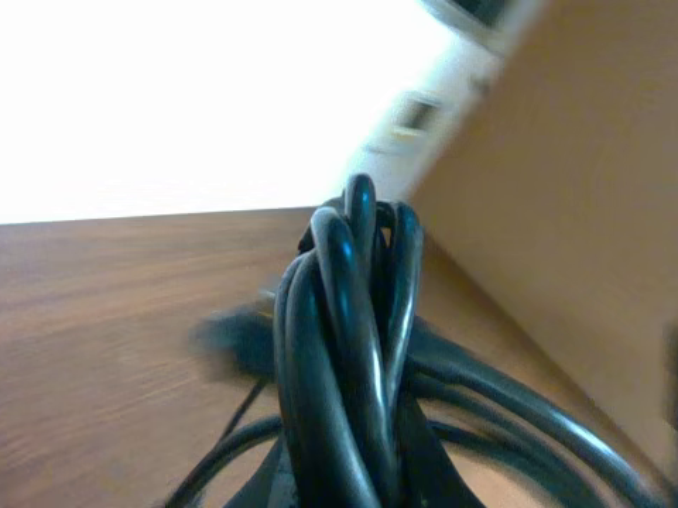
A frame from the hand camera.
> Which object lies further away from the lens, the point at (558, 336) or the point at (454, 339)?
The point at (558, 336)
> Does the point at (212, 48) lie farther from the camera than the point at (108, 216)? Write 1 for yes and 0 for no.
0
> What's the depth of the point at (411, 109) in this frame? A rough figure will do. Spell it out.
Eighty-one centimetres
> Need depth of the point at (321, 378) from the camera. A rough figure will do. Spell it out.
Seven centimetres
